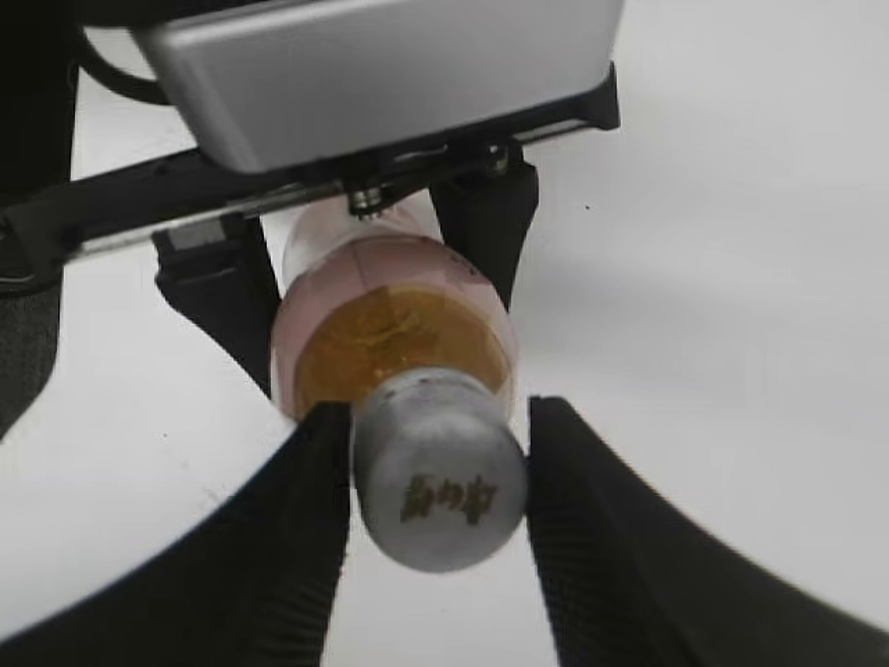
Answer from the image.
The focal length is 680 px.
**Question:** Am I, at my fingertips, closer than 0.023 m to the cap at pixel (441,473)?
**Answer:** Yep.

